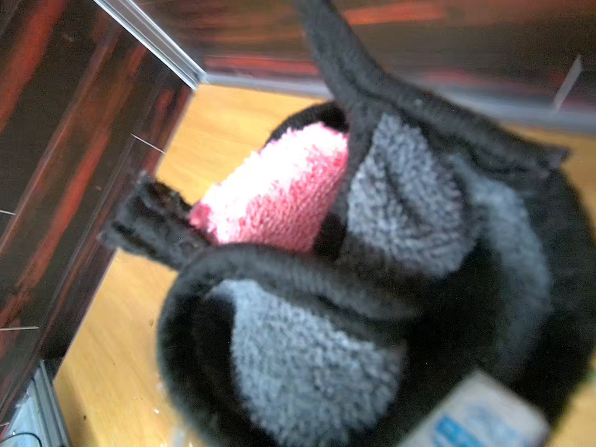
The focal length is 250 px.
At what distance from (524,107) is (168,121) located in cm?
69.5

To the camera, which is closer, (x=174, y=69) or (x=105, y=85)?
(x=105, y=85)

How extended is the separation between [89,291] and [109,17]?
0.571 metres

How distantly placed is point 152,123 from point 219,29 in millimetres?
302

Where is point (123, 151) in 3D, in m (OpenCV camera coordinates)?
(-0.406, -0.157, 0.586)

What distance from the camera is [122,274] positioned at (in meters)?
0.535

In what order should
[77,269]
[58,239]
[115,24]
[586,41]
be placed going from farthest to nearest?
1. [77,269]
2. [58,239]
3. [115,24]
4. [586,41]

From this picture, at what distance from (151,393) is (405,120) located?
1.686 feet

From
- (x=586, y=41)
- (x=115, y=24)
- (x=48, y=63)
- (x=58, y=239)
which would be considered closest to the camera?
(x=586, y=41)

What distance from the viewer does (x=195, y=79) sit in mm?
621

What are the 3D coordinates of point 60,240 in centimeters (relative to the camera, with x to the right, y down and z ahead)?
(-51.9, 3.5, 55.3)

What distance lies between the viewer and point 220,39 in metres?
0.445

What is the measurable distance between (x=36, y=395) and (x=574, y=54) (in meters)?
1.021

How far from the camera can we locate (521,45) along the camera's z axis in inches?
8.46

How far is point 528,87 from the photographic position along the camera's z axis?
0.246 metres

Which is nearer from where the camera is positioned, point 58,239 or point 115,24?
point 115,24

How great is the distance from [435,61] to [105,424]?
0.712m

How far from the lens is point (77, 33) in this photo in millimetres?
466

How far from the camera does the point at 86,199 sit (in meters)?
0.565

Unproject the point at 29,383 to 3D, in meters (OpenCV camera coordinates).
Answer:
(-0.636, 0.352, 0.604)

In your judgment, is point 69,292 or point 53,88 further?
point 69,292

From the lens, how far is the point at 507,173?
0.056 meters

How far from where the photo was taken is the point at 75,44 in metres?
0.468
